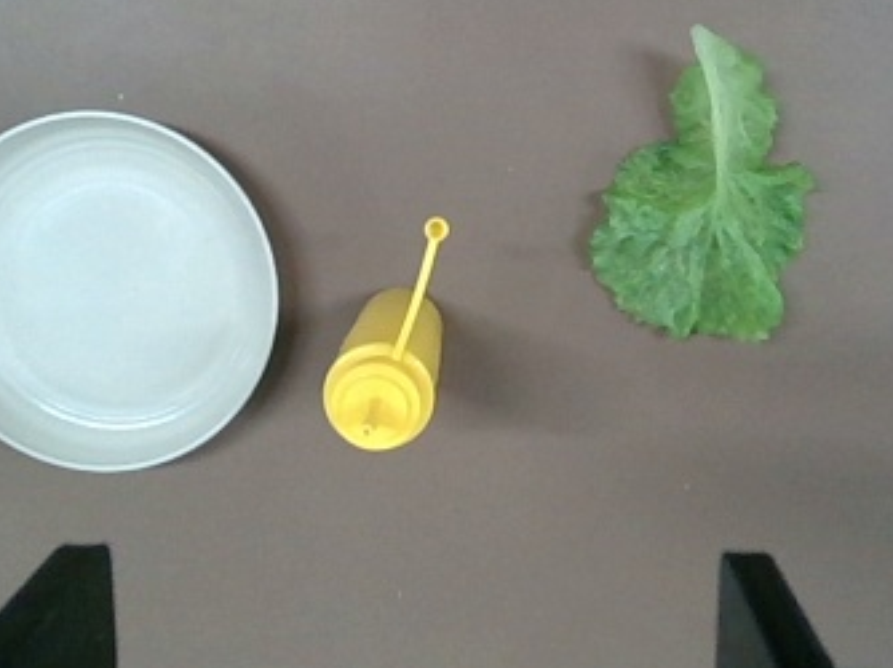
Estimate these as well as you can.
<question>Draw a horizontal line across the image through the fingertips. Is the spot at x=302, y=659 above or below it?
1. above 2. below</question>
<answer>2. below</answer>
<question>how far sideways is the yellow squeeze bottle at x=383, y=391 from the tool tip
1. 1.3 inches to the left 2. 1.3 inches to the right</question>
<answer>1. 1.3 inches to the left</answer>
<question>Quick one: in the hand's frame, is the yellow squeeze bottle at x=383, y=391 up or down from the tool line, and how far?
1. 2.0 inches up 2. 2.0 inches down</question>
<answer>2. 2.0 inches down</answer>
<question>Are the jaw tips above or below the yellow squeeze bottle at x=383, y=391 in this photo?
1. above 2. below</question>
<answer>2. below</answer>
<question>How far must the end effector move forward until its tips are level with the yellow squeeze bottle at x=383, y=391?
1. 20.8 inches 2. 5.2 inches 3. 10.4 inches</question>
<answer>3. 10.4 inches</answer>
